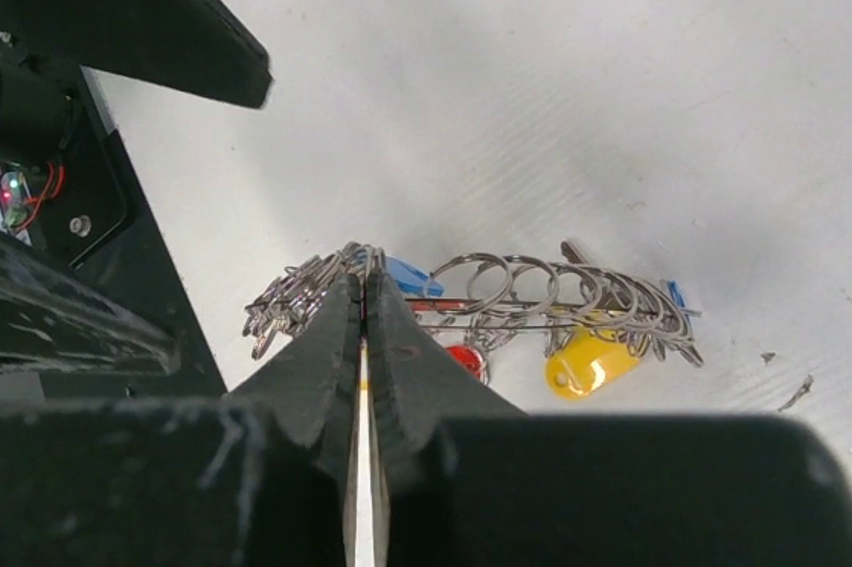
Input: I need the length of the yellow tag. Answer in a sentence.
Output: It's about 3.6 centimetres long.
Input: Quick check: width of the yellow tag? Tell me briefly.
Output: About 2.2 centimetres, judging by the image.
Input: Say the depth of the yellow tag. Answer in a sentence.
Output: It's about 28.0 centimetres away.
